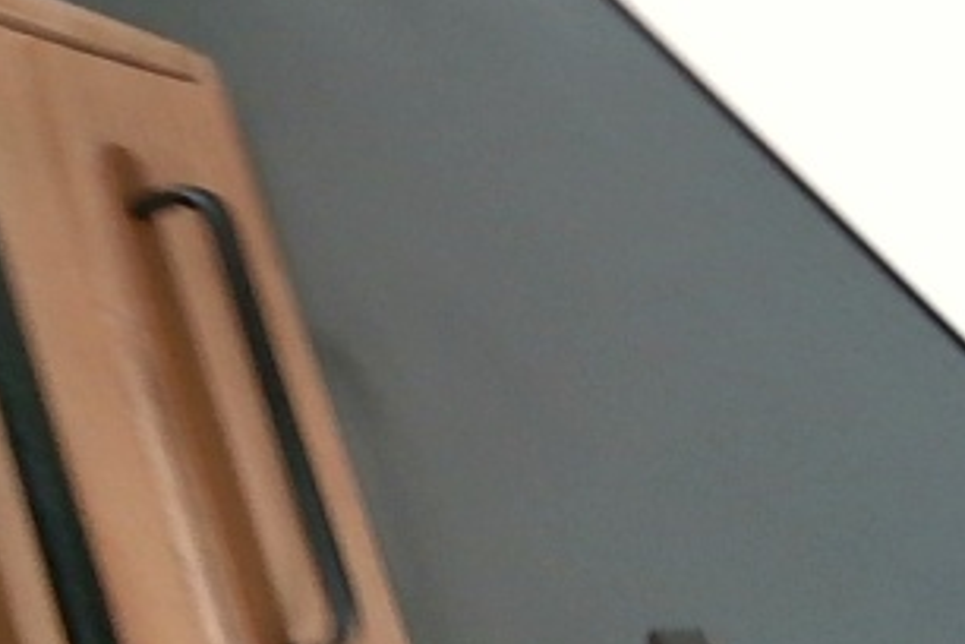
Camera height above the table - 49.5 centimetres
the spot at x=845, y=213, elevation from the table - 0.0 centimetres
